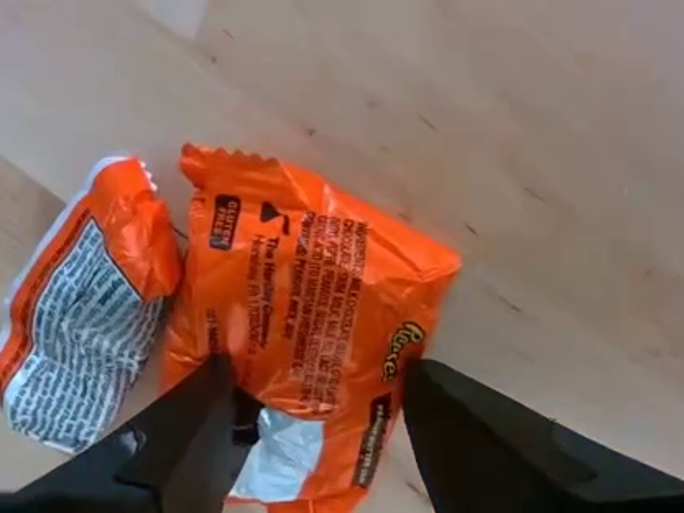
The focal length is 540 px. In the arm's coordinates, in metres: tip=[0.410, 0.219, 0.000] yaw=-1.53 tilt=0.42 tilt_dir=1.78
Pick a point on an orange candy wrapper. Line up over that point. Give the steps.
Orange candy wrapper: at (313, 288)
Spot straight below the gripper: (334, 383)
Error right in the image ≈ -0.002 m
Error up in the image ≈ 0.025 m
Image right, in the arm's axes = (cos(yaw), sin(yaw)) = (cos(-1.53), sin(-1.53)) = (0.041, -0.999)
Image up, in the arm's axes = (-sin(yaw), cos(yaw)) = (0.999, 0.041)
Move = error right × image right + error up × image up = -0.002 × (0.041, -0.999) + 0.025 × (0.999, 0.041) = (0.025, 0.003) m
New position = tip + move = (0.410, 0.219) + (0.025, 0.003) = (0.435, 0.222) m
Distance to move = √(0.025² + 0.003²) = 0.025 m
Lined up already (within 0.02 m)? 0.025 ≥ 0.02, so no
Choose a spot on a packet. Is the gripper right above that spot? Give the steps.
Packet: at (94, 285)
Spot straight below the gripper: (334, 383)
Error right in the image ≈ -0.042 m
Error up in the image ≈ 0.022 m
Image right, in the arm's axes = (cos(yaw), sin(yaw)) = (cos(-1.53), sin(-1.53)) = (0.041, -0.999)
Image up, in the arm's axes = (-sin(yaw), cos(yaw)) = (0.999, 0.041)
Move = error right × image right + error up × image up = -0.042 × (0.041, -0.999) + 0.022 × (0.999, 0.041) = (0.020, 0.043) m
New position = tip + move = (0.410, 0.219) + (0.020, 0.043) = (0.430, 0.262) m
Distance to move = √(0.020² + 0.043²) = 0.047 m
Lined up (within 0.02 m)? 0.047 ≥ 0.02, so no
